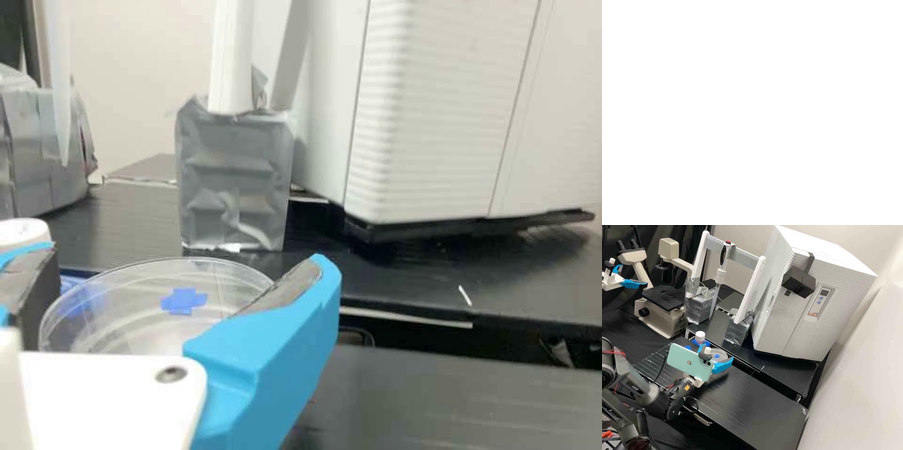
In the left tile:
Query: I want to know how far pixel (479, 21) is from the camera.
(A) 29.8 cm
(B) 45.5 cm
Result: (A) 29.8 cm
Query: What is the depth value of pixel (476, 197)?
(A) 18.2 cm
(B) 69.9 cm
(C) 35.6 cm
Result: (C) 35.6 cm
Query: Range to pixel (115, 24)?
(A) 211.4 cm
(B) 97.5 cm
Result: (B) 97.5 cm
